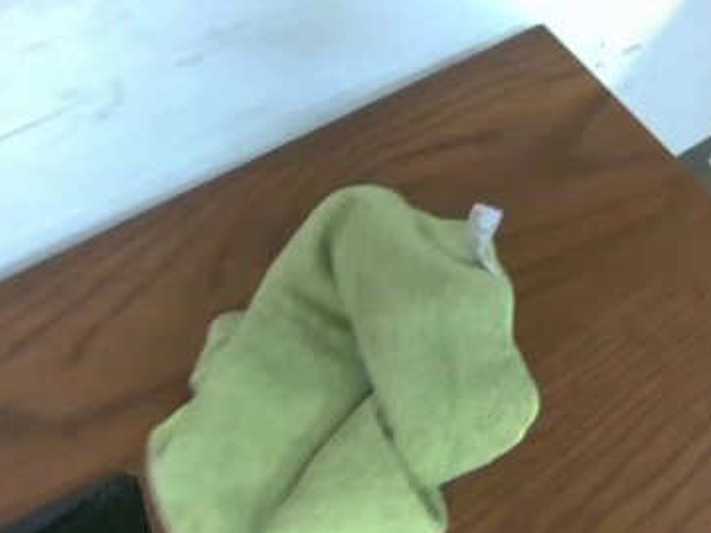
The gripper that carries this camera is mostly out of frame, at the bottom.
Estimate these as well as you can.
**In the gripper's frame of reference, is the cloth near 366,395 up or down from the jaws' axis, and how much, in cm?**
7.9 cm down

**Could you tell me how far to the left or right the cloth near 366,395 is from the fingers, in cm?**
3.6 cm to the left

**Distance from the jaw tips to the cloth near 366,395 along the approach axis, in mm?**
154 mm

